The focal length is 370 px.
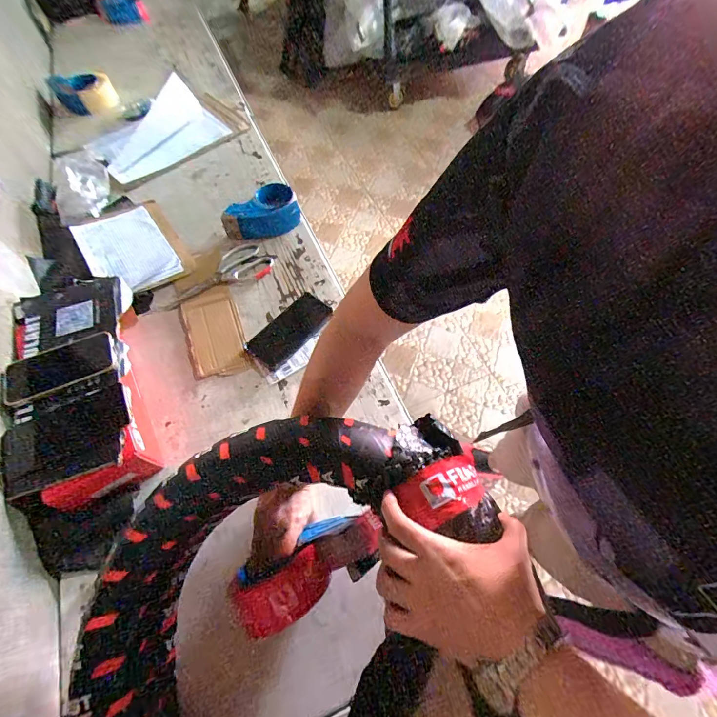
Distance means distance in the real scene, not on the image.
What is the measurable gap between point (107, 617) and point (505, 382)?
4.606ft

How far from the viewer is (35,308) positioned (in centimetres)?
62.4

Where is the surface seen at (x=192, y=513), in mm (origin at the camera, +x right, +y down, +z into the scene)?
(-171, 160, 384)

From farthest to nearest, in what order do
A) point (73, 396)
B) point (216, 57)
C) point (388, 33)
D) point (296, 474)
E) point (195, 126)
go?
point (388, 33) → point (216, 57) → point (195, 126) → point (73, 396) → point (296, 474)

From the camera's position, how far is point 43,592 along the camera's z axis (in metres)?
0.48

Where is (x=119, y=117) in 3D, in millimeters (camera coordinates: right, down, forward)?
(-687, -693, 1076)

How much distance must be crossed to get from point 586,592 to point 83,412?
75.8 centimetres

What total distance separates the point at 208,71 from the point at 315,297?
0.99 m

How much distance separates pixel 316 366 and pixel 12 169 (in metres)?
1.01

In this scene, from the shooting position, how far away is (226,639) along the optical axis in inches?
18.23

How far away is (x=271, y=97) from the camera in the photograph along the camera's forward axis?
237.8 centimetres

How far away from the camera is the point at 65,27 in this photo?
1.32 meters

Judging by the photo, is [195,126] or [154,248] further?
[195,126]

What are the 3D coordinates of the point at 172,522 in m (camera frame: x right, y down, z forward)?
(-0.189, 0.167, 0.380)

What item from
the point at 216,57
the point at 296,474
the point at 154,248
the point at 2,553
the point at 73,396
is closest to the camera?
the point at 296,474

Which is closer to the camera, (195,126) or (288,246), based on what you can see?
(288,246)

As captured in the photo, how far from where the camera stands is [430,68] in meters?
2.32

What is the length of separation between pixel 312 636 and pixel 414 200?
2.13 metres

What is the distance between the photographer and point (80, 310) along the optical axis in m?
0.62

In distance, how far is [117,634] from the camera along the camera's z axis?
365mm

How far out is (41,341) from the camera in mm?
581

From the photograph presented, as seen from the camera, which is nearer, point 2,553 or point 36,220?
point 2,553

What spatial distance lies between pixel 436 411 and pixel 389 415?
87.3 centimetres
